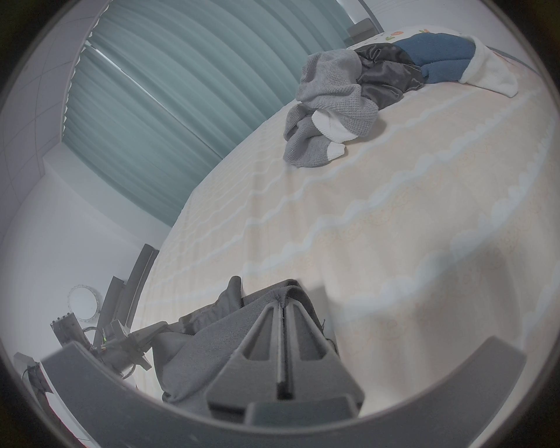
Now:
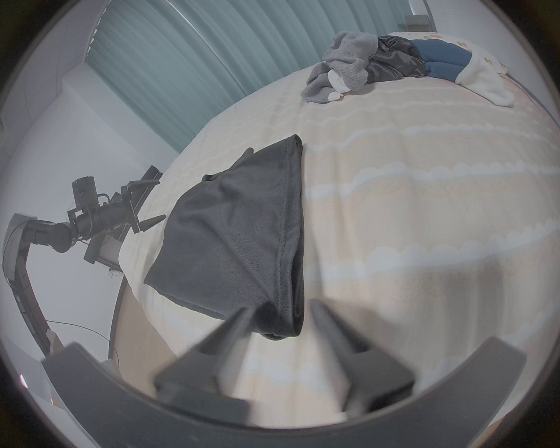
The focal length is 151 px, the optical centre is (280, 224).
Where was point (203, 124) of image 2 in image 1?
[188, 194]
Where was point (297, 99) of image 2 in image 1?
[280, 163]
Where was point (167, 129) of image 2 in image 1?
[154, 205]
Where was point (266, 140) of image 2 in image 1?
[255, 255]
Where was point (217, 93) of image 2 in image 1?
[193, 161]
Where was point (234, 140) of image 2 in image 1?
[215, 236]
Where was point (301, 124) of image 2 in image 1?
[305, 223]
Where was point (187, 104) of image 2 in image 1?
[168, 178]
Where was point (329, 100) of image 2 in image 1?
[329, 159]
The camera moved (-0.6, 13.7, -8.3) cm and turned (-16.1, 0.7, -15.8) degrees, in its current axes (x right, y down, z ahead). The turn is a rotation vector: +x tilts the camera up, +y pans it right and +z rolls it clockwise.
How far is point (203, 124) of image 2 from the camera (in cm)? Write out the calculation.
Match in image 1: (188, 194)
Lens distortion: too large to triangulate
Depth ≈ 162.5 cm
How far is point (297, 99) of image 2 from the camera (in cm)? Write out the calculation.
Match in image 1: (280, 163)
Lens distortion: too large to triangulate
Depth ≈ 33.2 cm
